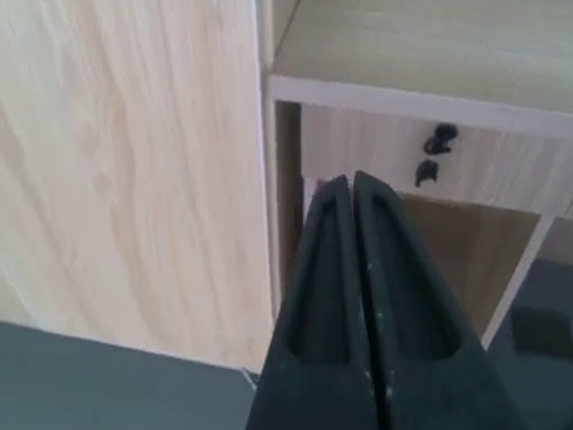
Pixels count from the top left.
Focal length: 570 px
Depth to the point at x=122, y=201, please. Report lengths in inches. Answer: 25.1
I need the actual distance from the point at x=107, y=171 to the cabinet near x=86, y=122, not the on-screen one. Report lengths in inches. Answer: 2.5
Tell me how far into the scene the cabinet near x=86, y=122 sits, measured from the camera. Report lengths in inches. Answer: 22.0
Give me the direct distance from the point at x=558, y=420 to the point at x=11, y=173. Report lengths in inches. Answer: 33.7
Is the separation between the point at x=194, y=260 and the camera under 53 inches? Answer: yes
